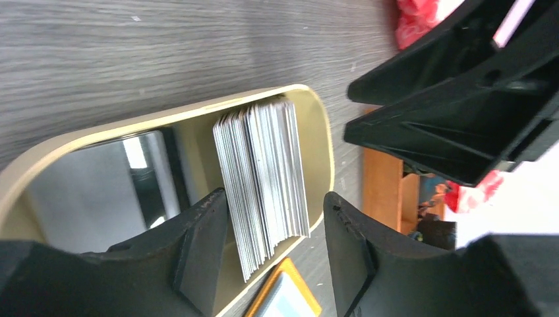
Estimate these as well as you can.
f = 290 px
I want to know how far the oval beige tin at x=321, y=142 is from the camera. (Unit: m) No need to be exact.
Depth: 0.22 m.

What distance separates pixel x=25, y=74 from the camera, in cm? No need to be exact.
Roughly 11 cm from the viewpoint.

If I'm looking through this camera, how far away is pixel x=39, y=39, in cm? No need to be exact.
That's 11 cm.

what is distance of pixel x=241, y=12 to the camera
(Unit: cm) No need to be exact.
It's roughly 19 cm from the lens.

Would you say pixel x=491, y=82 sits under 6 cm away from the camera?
No.

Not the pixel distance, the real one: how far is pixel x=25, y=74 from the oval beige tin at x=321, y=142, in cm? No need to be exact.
roughly 17 cm

